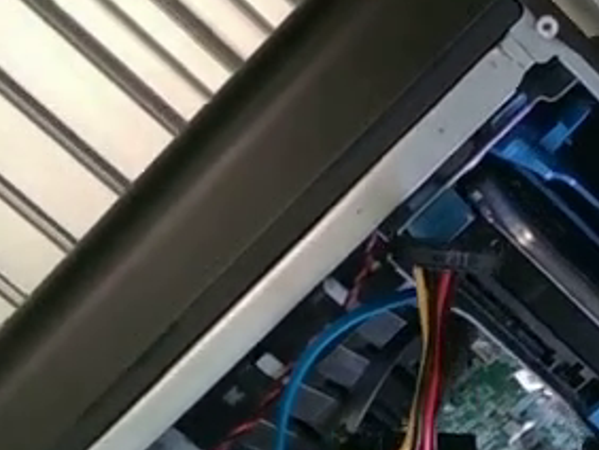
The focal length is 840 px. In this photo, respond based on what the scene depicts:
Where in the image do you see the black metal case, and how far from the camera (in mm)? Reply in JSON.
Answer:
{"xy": [228, 247], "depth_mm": 209}

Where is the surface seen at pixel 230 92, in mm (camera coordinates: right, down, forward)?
(-16, -32, 203)

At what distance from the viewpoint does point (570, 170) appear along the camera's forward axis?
0.758 ft

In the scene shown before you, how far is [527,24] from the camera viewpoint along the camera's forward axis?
0.590ft

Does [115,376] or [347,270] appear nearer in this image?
[115,376]

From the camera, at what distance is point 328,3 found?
190 millimetres

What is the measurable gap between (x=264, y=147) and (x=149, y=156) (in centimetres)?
20.0

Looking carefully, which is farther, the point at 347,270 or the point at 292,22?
the point at 347,270

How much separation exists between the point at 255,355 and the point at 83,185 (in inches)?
5.94

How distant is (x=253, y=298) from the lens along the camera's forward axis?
0.700 feet

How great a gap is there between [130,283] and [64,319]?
21 millimetres

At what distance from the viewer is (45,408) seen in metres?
0.233

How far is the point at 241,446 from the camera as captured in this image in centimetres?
31.4

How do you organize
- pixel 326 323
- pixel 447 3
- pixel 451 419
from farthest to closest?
1. pixel 451 419
2. pixel 326 323
3. pixel 447 3

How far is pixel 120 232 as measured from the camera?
0.713ft

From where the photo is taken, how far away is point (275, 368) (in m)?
0.293

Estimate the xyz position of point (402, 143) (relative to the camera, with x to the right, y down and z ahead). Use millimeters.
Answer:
(24, -19, 194)
